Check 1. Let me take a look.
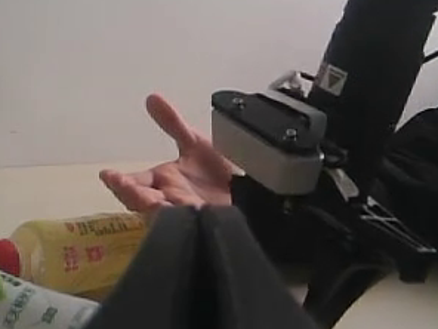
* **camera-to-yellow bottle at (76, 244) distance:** 58.6 cm
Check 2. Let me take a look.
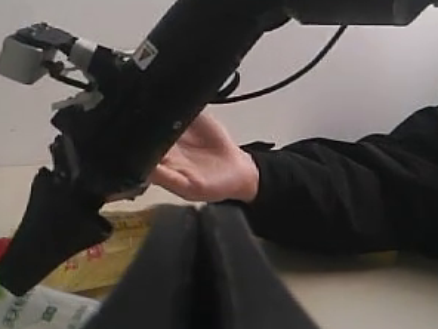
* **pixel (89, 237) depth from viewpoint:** 46.0 cm
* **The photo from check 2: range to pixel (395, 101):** 126.7 cm
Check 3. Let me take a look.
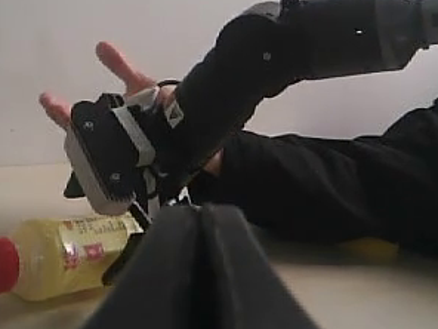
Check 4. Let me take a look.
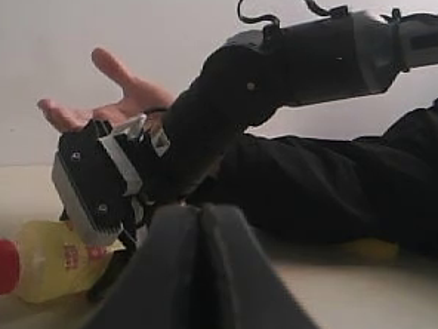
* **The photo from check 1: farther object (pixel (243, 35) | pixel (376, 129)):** pixel (243, 35)
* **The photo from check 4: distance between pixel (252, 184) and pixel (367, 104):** 56.2 cm
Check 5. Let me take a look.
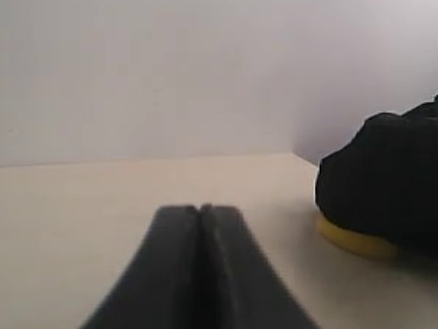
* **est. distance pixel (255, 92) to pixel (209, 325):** 95.3 cm
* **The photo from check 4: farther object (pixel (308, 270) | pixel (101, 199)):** pixel (308, 270)
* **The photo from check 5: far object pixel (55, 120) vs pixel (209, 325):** pixel (55, 120)
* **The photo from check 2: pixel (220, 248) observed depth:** 10.2 cm
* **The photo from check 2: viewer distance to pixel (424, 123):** 84.5 cm
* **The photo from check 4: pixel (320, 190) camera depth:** 72.9 cm
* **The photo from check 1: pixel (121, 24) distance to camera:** 84.2 cm
